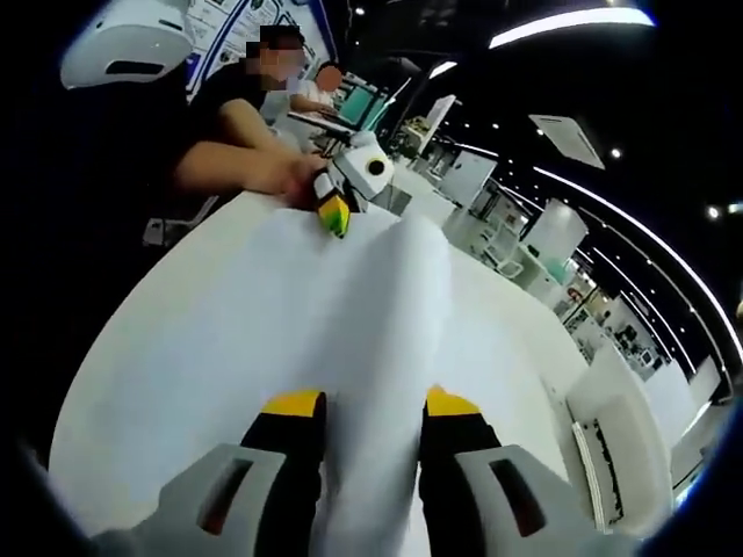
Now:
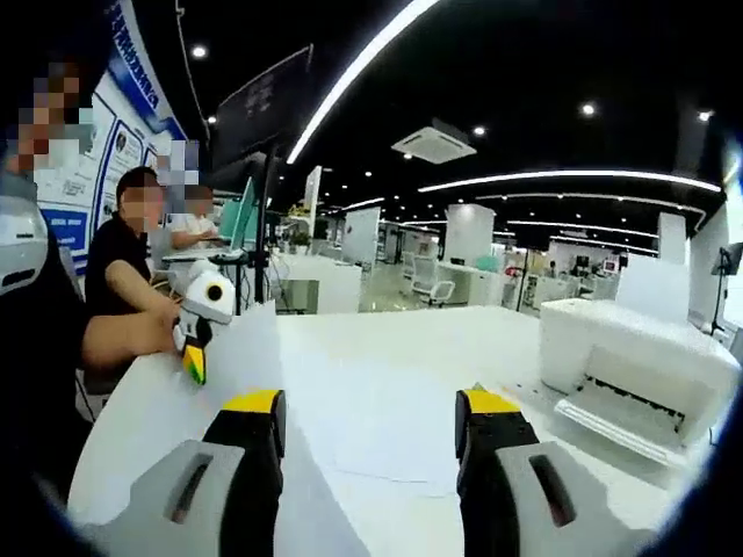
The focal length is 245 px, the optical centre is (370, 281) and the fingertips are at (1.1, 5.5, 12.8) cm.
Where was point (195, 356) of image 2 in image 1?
[342, 208]
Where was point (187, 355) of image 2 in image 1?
[332, 204]
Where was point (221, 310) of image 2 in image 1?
[371, 185]
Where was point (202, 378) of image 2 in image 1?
[343, 231]
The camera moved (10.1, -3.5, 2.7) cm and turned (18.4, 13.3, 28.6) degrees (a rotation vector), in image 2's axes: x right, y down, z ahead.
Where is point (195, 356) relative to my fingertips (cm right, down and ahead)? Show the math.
Same point in image 1: (342, 208)
Lens distortion: too large to triangulate
Estimated depth ≈ 22.1 cm
Right of the camera ≈ -20.3 cm
Down from the camera ≈ 8.7 cm
From the fingertips = (right, down, depth) − fingertips = (-20.3, 8.7, 22.1) − (1.1, 5.5, 12.8) = (-21.4, 3.2, 9.3) cm
Between the fingers? no
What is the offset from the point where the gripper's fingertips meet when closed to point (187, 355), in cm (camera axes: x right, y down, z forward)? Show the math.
Same point in image 1: (332, 204)
Lens distortion: too large to triangulate
Estimated depth ≈ 21.8 cm
Right of the camera ≈ -21.5 cm
Down from the camera ≈ 8.7 cm
From the fingertips = (right, down, depth) − fingertips = (-21.5, 8.7, 21.8) − (1.1, 5.5, 12.8) = (-22.6, 3.2, 9.0) cm
Between the fingers? no
